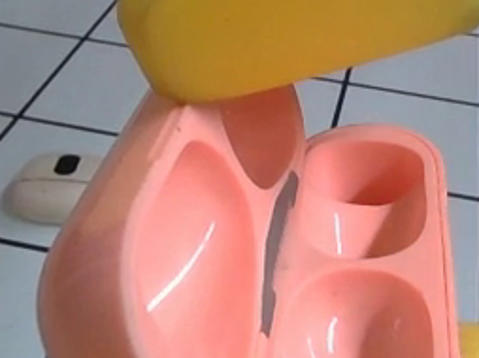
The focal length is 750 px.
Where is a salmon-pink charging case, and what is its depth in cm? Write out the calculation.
Pixel: (247, 287)
Opposite edges: (40, 311), (453, 311)
Apparent span = 453 − 40 = 413 px
Real span ≈ 3.7 cm
Distance = focal length × real span ÷ apparent span = 750 × 3.7 ÷ 413 = 6.7 cm
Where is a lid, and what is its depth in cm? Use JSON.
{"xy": [155, 281], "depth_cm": 6.1}
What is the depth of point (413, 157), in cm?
9.3
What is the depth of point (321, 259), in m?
0.079
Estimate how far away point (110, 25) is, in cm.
57.9
